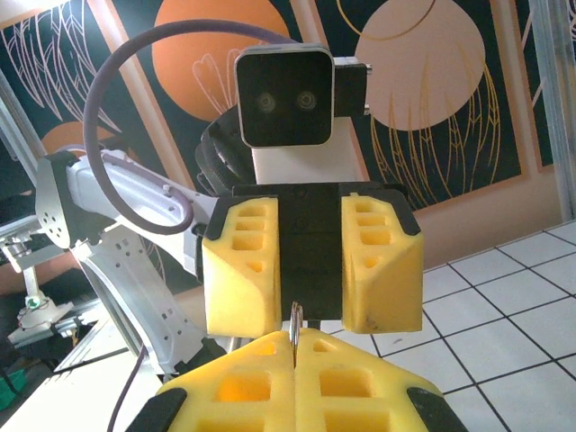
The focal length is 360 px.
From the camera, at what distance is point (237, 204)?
149 mm

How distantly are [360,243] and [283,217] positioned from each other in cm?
6.0

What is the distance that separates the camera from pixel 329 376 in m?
0.07

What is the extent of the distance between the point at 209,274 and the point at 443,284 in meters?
0.65

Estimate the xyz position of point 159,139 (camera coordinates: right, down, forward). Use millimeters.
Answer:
(-258, -161, 714)

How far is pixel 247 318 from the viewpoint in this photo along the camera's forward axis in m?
0.11

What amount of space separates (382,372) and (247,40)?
71.2 cm

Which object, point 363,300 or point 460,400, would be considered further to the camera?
point 460,400

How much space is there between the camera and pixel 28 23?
64.5cm

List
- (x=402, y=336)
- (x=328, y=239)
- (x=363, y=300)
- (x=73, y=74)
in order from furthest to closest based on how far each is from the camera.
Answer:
(x=73, y=74)
(x=402, y=336)
(x=328, y=239)
(x=363, y=300)

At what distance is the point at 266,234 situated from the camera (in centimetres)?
12.5

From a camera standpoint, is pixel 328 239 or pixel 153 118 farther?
pixel 153 118

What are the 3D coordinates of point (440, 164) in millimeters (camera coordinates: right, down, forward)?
(319, -116, 739)

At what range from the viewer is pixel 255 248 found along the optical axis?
0.12 m

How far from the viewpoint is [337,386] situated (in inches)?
2.83

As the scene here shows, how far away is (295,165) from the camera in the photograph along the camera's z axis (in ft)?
0.59

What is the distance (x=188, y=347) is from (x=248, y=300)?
0.41 metres
